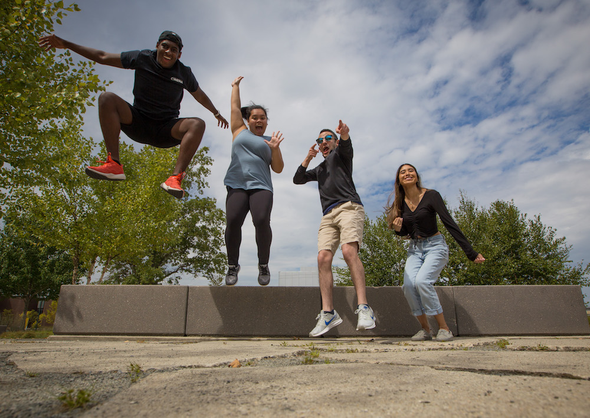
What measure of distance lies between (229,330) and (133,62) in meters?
3.16

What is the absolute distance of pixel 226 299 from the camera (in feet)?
14.6

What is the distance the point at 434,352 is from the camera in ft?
8.39

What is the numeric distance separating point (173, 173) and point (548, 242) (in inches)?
1207

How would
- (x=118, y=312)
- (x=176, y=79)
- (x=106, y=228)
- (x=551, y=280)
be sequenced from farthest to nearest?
(x=551, y=280) > (x=106, y=228) > (x=118, y=312) > (x=176, y=79)

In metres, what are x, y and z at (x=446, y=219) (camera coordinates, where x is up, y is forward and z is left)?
(-0.12, 4.12, -1.77)

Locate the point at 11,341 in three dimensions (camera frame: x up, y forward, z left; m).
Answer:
(-1.55, 4.11, 3.31)

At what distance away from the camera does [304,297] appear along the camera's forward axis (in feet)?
14.8

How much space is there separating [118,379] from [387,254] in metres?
27.2

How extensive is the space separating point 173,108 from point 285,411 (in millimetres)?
3302

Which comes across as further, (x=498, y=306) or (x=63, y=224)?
(x=63, y=224)

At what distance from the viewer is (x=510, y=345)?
3.01 meters

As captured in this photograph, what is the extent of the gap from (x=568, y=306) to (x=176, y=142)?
17.9ft

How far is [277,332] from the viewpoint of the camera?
4367mm

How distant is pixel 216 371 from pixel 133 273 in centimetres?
2603

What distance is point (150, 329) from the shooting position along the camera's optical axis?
171 inches

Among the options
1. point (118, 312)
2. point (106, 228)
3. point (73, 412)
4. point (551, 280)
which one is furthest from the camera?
point (551, 280)

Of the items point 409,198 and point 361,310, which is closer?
point 361,310

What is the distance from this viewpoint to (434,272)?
3.95 metres

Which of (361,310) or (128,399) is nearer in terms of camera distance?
(128,399)

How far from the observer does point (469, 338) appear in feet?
13.3

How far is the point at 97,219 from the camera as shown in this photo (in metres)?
13.9

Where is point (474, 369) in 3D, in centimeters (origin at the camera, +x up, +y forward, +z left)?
(-77, 169, -86)
